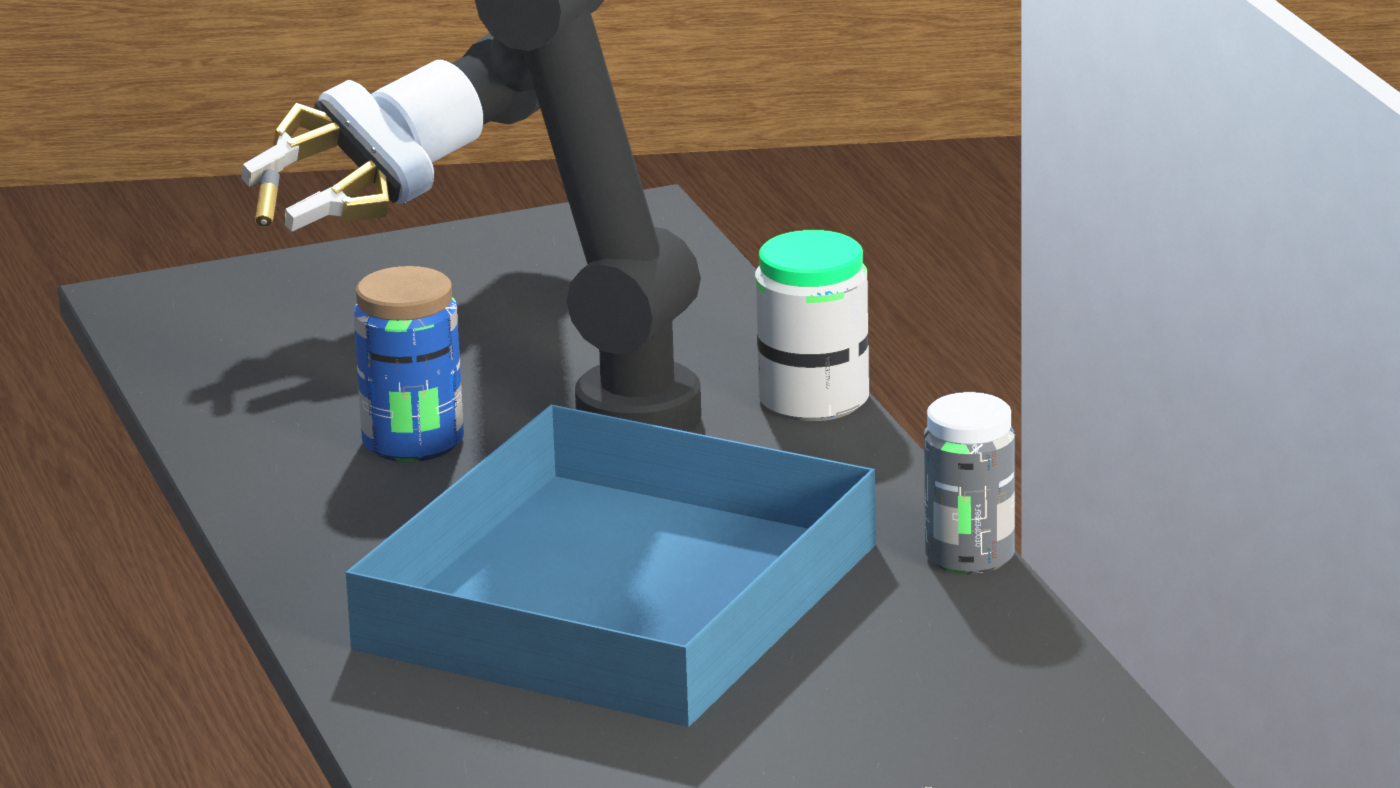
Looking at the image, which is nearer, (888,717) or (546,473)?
(888,717)

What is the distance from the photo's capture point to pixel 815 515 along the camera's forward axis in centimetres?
354.4

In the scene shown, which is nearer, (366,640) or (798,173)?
(366,640)

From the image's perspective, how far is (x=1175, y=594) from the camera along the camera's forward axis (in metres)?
4.117

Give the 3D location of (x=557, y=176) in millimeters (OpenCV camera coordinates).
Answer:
(-193, -295, 6419)

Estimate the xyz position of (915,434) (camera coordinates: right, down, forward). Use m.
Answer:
(0.258, 0.048, 5.666)

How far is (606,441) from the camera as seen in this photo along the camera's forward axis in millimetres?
3608

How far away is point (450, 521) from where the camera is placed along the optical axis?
11.496 ft

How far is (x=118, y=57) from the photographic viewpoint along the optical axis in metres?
6.374

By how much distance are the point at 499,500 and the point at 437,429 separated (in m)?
0.126

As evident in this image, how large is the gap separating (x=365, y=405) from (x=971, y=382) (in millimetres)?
2200

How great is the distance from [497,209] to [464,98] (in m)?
2.446

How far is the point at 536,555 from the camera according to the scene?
138.79 inches

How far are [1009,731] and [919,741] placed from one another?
64 millimetres

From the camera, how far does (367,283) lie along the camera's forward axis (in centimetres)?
365.7

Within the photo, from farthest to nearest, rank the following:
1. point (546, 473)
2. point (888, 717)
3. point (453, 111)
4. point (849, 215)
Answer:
point (849, 215), point (453, 111), point (546, 473), point (888, 717)

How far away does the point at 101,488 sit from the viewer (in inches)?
220.41

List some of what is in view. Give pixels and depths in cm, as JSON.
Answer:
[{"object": "battery", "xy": [267, 198], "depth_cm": 380.8}]
